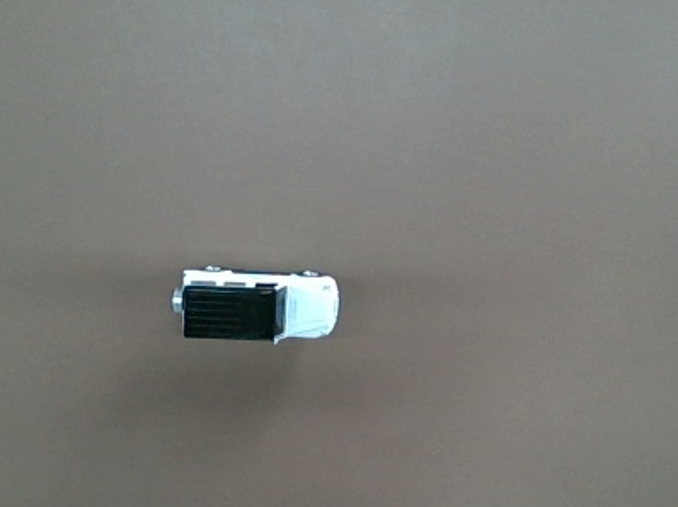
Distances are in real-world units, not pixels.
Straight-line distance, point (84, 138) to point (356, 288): 10 inches.
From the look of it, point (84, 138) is 20 inches from the camera.
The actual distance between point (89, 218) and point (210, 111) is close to 5 inches.
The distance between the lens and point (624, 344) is 23 inches.
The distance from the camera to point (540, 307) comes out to 22 inches.
